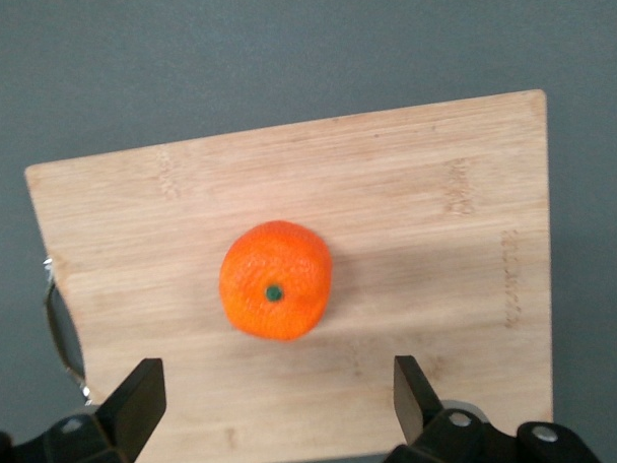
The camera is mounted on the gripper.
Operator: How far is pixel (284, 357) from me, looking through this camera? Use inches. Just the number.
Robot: 10.8
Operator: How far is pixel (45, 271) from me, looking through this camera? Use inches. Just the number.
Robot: 10.9
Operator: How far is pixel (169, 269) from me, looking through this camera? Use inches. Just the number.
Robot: 10.3
